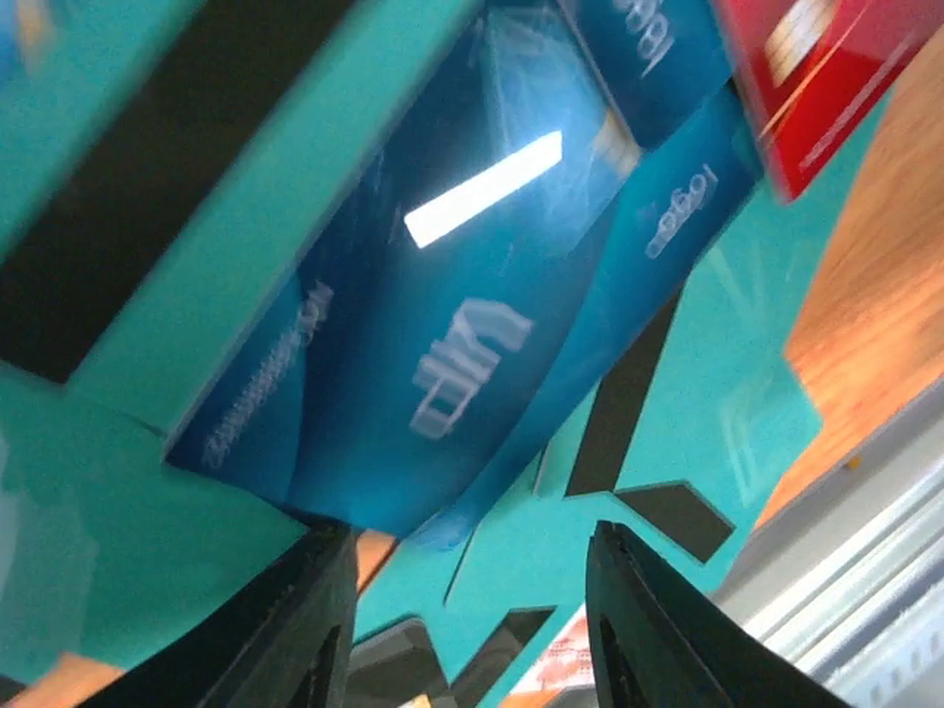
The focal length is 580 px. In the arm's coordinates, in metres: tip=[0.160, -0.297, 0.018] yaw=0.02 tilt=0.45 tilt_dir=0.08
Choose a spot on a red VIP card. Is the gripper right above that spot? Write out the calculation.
Red VIP card: pixel (817, 59)
Where the gripper would land: (451, 523)
Error right in the image ≈ 0.059 m
Error up in the image ≈ 0.075 m
Image right, in the arm's axes = (cos(yaw), sin(yaw)) = (cos(0.02), sin(0.02)) = (1.000, 0.020)
Image up, in the arm's axes = (-sin(yaw), cos(yaw)) = (-0.020, 1.000)
Move = error right × image right + error up × image up = 0.059 × (1.000, 0.020) + 0.075 × (-0.020, 1.000) = (0.057, 0.076) m
Goal = tip + move = (0.160, -0.297) + (0.057, 0.076) = (0.217, -0.221) m
Length of the move = √(0.057² + 0.076²) = 0.095 m
Lined up (within 0.02 m)? 0.095 ≥ 0.02, so no
